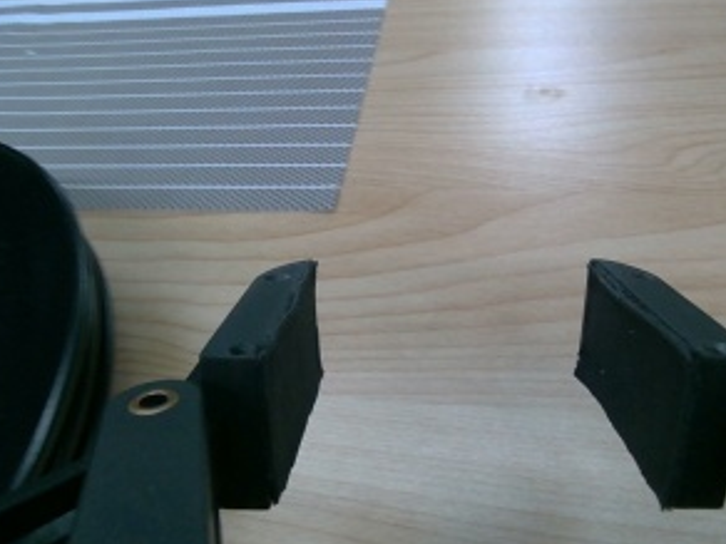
How much larger is the depth of the placemat near (x=155, y=83) than that of pixel (x=299, y=150)? A rough figure will do.
Answer: The gap is 5 cm.
How far back is pixel (x=560, y=93) relative to pixel (x=428, y=329), as seen by the camera? A rough figure will do.
Answer: It's 6 cm farther away.
camera to pixel (x=463, y=142) distance pls
A rough figure will do.
Answer: That's 22 cm.
